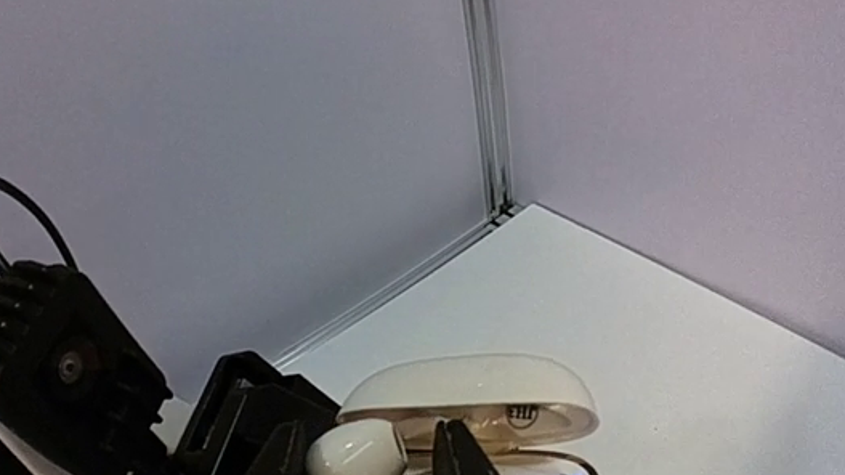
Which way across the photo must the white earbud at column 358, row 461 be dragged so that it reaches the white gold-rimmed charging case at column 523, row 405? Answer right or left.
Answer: Right
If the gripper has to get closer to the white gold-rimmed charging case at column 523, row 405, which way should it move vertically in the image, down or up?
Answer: Up
